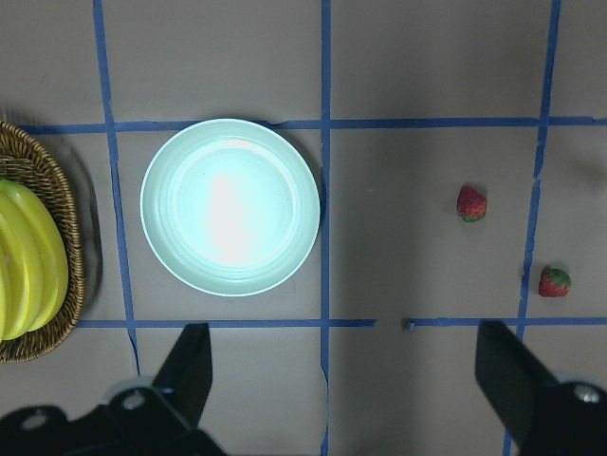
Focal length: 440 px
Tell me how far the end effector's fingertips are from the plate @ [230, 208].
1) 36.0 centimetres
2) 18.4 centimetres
1)
